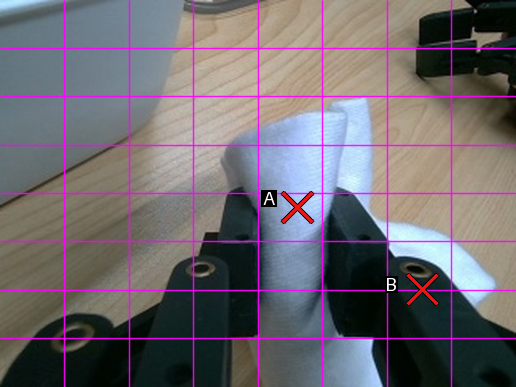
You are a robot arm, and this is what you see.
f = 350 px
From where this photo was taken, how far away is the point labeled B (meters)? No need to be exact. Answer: 0.06
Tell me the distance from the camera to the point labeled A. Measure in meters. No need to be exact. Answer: 0.09
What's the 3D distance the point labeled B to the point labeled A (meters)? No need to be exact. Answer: 0.04
